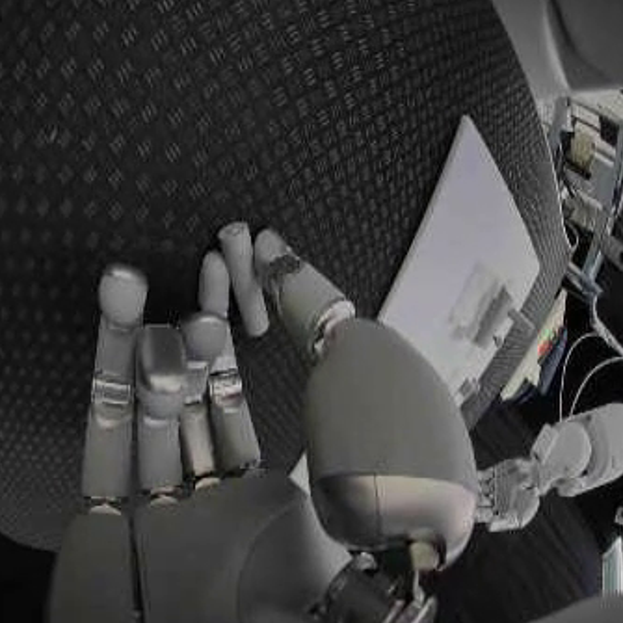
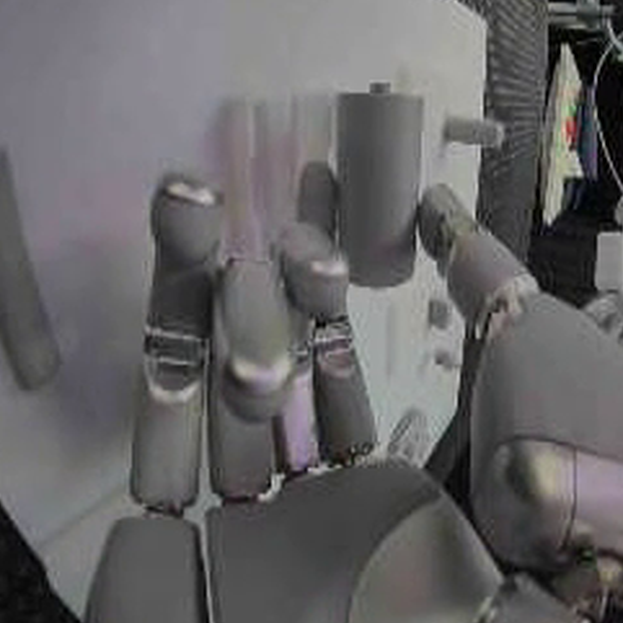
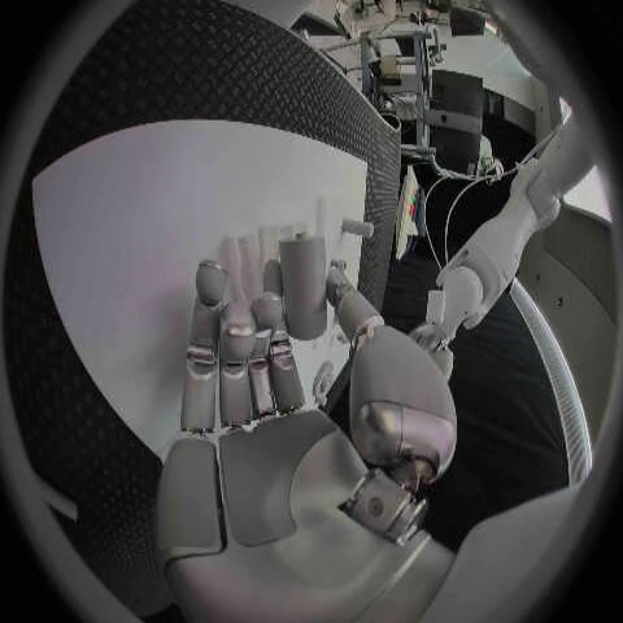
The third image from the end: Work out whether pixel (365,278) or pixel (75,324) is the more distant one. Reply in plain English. Pixel (365,278) lies farther out.
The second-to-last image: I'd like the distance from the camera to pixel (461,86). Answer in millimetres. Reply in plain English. I'd say 234 mm.
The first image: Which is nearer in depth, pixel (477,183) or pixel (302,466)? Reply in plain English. Pixel (477,183) is the nearer one.
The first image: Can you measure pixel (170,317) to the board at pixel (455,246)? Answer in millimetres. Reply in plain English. ~217 mm
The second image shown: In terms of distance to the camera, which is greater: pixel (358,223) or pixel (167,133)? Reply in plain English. The farther one is pixel (358,223).
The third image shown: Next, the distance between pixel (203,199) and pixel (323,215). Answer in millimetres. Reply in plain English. I get 138 mm.
